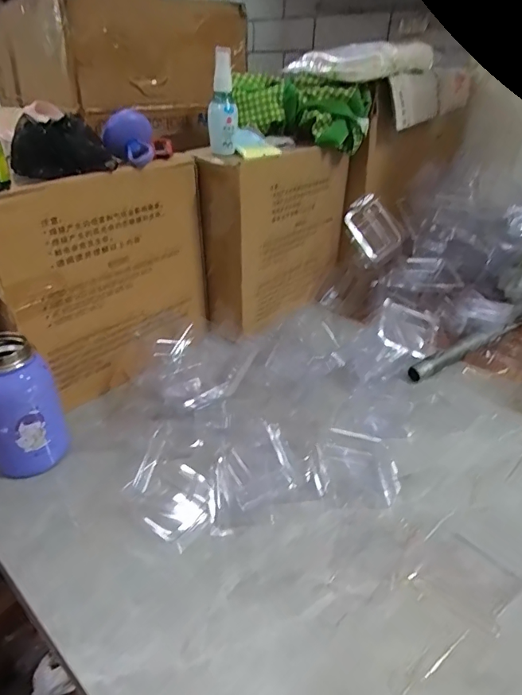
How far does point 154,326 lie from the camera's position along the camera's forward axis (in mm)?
650

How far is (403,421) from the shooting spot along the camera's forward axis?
0.568 m

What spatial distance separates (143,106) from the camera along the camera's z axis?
2.437 feet

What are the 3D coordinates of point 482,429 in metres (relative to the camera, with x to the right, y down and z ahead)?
(0.275, 0.102, 0.565)

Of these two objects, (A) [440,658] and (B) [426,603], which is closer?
(A) [440,658]

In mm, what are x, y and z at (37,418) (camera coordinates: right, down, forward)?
(-224, 71, 456)

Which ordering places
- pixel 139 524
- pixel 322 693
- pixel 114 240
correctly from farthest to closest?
pixel 114 240 → pixel 139 524 → pixel 322 693

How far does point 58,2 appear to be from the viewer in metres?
0.655

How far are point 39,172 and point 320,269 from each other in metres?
0.490

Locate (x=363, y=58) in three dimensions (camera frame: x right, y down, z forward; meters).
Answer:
(0.145, -0.409, 0.644)

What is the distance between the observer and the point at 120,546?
0.413 metres

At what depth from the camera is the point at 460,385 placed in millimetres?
630

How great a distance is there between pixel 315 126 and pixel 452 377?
0.421 metres

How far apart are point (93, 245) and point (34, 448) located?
0.777 feet

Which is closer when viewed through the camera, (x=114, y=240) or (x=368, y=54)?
(x=114, y=240)

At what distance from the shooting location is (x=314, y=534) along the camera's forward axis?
42.8cm

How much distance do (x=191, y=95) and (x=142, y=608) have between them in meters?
0.781

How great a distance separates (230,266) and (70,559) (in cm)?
41.8

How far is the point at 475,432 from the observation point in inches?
22.04

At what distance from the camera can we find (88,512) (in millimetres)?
447

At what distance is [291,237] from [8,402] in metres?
0.470

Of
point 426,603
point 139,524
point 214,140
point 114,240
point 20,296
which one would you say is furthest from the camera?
point 214,140

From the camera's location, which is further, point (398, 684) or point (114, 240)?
point (114, 240)
